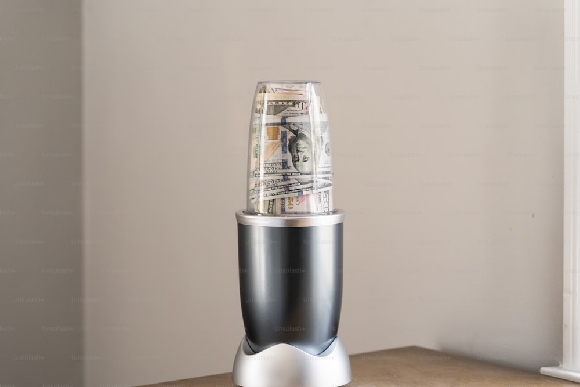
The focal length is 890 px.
the black blender body how wide
Options: 4 in | 3 in
4 in
